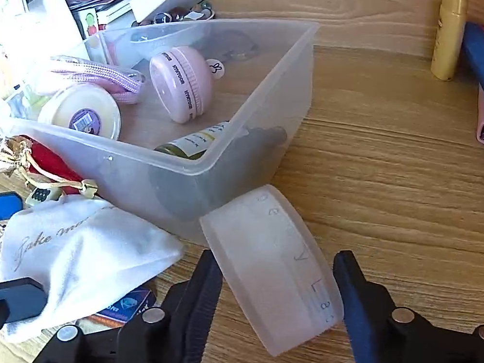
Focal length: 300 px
In the photo, the cream tub at (x=82, y=112) appears, relative to the bottle at (x=195, y=144), more to the left.
Which way the bottle at (x=195, y=144) moves to reach the frosted jar at (x=275, y=269), left or right in the image: right.
Vertical direction of the frosted jar at (x=275, y=269) from the cream tub at (x=82, y=112) in the frame: down
toward the bottle at (x=195, y=144), the camera-relative depth direction for the frosted jar at (x=275, y=269): farther
toward the cream tub at (x=82, y=112), the camera-relative depth direction for the frosted jar at (x=275, y=269): farther
Looking at the image, the bottle at (x=195, y=144) is positioned relative to the frosted jar at (x=275, y=269) in this vertical direction: up.
